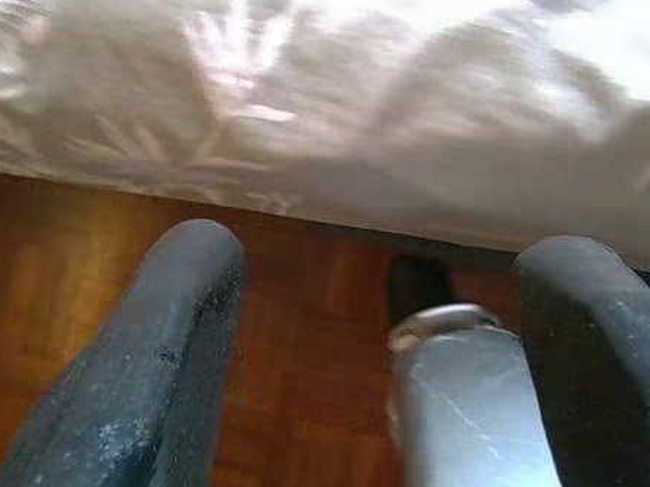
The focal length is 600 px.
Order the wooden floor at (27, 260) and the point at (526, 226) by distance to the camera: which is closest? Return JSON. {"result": "point at (526, 226)"}
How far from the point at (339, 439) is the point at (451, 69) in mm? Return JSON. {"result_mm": 562}
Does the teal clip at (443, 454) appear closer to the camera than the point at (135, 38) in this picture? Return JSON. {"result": null}
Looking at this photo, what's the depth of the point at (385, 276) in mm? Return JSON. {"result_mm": 692}
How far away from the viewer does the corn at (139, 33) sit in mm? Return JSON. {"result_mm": null}
